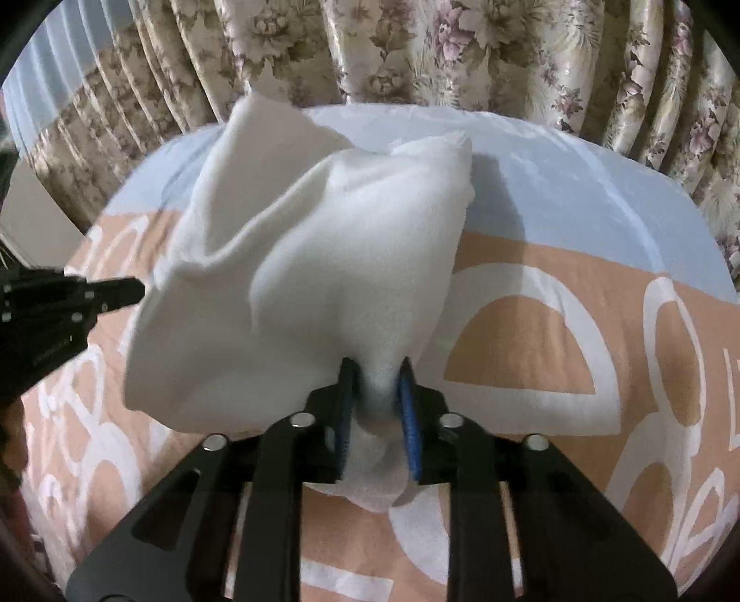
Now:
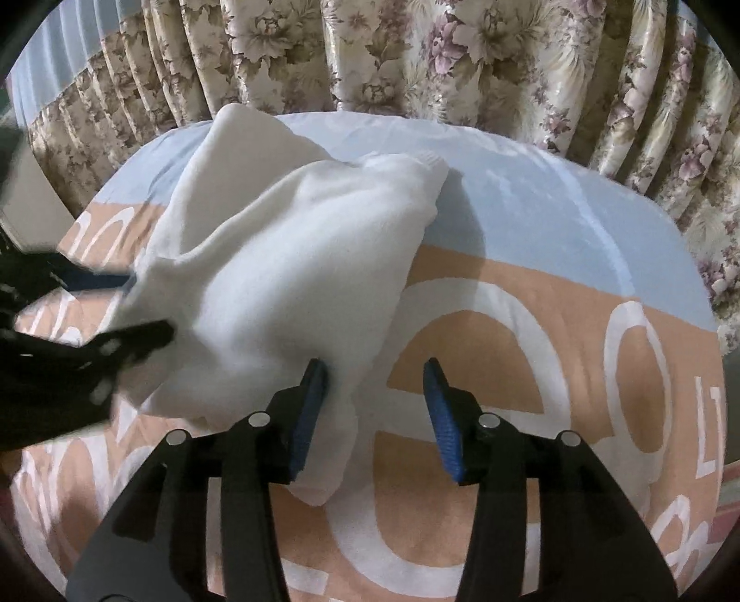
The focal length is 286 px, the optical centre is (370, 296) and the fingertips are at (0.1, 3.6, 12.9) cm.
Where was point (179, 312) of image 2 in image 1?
[210, 318]
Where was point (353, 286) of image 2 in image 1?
[398, 275]
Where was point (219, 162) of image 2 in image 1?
[241, 156]
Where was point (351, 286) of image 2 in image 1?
[396, 274]
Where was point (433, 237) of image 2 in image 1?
[472, 223]
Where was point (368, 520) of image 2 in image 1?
[434, 522]
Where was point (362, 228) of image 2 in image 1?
[404, 211]
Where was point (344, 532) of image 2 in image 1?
[410, 536]
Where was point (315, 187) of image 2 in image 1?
[346, 176]
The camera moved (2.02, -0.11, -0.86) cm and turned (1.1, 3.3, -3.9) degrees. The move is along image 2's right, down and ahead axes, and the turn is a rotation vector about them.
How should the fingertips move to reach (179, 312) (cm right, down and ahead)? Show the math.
Same point in image 1: (210, 318)
Lens distortion: too large to triangulate
Depth by eye ~ 14.3 cm
Right of the camera ~ -11.4 cm
Down from the camera ~ 1.0 cm
From the fingertips = (right, down, depth) - fingertips = (-11.4, 1.0, 14.3) - (0.1, 3.6, 12.9) = (-11.5, -2.6, 1.4) cm
Between the fingers? no
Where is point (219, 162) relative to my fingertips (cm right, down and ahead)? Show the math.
Same point in image 1: (241, 156)
Lens distortion: too large to triangulate
Depth by eye ~ 16.9 cm
Right of the camera ~ -10.9 cm
Down from the camera ~ -9.7 cm
From the fingertips = (right, down, depth) - fingertips = (-10.9, -9.7, 16.9) - (0.1, 3.6, 12.9) = (-11.0, -13.3, 4.0) cm
Between the fingers? no
